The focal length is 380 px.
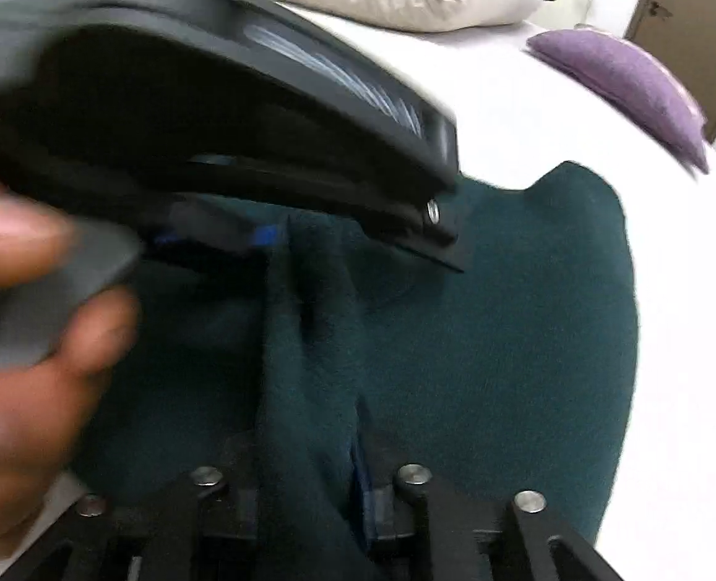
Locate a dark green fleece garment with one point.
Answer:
[500, 340]

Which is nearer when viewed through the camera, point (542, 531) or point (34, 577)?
point (34, 577)

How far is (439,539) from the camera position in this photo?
0.061 meters

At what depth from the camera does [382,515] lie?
0.072 m

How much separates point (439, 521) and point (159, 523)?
56 millimetres

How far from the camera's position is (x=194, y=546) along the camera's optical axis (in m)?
0.055

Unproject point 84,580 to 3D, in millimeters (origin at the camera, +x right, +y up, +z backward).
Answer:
(-46, -51, -39)

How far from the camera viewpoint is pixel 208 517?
0.067m

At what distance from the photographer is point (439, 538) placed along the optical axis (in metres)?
0.061

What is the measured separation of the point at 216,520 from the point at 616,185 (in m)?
0.416

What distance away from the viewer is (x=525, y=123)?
33.4cm

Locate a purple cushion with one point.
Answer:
(631, 81)

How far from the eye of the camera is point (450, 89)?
1.112 feet

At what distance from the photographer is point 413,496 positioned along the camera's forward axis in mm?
75

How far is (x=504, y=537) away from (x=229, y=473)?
0.212 feet

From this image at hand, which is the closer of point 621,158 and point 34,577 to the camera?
point 34,577

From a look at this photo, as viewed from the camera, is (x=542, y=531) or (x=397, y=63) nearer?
(x=542, y=531)

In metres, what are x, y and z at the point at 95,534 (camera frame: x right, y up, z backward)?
(-0.050, -0.049, -0.051)

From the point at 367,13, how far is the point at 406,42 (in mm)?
120
